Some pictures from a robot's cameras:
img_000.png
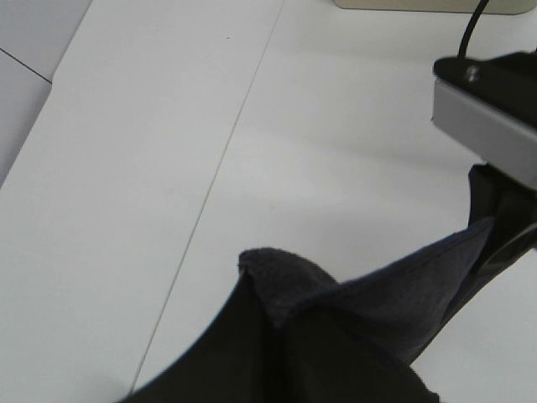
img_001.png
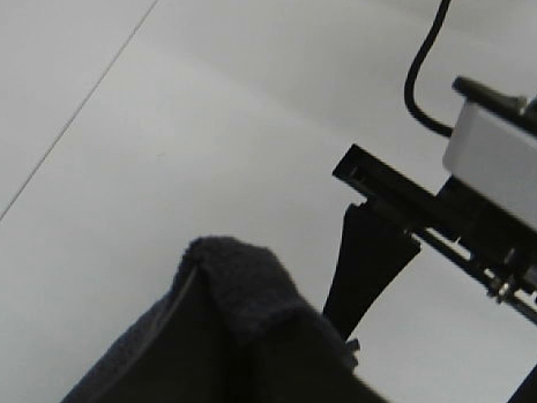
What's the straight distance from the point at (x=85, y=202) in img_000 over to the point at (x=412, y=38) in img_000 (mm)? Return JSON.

{"answer_mm": 671}

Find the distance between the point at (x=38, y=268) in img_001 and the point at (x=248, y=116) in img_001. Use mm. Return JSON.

{"answer_mm": 279}

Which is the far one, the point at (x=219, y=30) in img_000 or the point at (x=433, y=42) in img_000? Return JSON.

{"answer": "point at (x=219, y=30) in img_000"}

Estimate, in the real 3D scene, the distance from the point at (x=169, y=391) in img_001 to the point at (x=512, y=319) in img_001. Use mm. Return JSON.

{"answer_mm": 503}

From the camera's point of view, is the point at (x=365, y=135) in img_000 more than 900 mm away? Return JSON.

{"answer": false}

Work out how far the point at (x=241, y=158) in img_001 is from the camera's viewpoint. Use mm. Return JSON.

{"answer_mm": 610}

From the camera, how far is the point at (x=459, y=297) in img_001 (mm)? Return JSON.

{"answer_mm": 532}

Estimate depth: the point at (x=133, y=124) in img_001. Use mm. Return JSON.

{"answer_mm": 647}

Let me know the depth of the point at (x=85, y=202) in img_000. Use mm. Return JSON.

{"answer_mm": 837}

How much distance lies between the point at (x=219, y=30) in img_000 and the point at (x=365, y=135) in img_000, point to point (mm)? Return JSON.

{"answer_mm": 415}

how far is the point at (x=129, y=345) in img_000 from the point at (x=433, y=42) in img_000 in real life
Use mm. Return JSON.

{"answer_mm": 665}

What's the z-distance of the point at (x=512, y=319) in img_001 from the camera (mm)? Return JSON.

{"answer_mm": 519}

